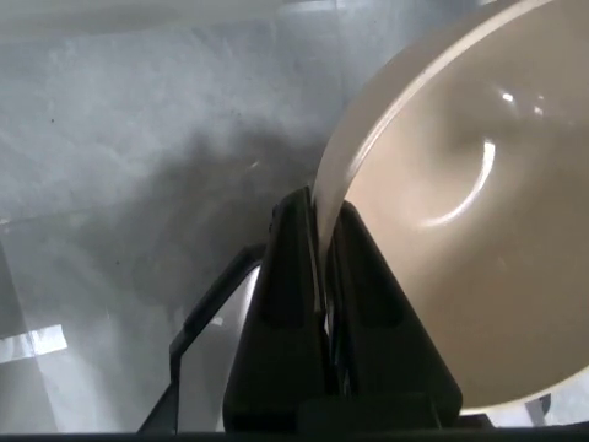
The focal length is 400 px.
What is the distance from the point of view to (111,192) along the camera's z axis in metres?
0.601

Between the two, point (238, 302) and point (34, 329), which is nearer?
point (238, 302)

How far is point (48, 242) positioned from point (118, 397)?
12.70 inches

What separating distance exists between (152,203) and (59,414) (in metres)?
0.439

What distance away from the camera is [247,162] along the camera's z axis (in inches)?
25.13

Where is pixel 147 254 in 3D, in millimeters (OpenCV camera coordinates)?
(-240, 55, 649)

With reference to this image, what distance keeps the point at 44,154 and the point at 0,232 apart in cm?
14.1

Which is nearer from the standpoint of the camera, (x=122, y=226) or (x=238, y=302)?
(x=238, y=302)

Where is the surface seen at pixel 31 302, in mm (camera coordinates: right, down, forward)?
(-423, 131, 626)

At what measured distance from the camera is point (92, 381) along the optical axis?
2.302ft

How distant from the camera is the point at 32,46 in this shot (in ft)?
1.704

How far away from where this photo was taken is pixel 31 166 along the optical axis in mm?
563

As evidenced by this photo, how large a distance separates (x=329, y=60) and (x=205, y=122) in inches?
8.43

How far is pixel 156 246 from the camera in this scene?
0.647 m

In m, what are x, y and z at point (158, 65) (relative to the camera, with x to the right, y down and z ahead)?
(-0.192, -0.220, 0.563)

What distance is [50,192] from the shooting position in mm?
580

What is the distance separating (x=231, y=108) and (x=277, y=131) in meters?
0.081

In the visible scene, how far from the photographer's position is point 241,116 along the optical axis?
614 mm

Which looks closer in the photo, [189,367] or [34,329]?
[189,367]

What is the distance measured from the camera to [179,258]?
0.664 m

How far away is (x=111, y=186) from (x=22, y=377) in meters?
0.340
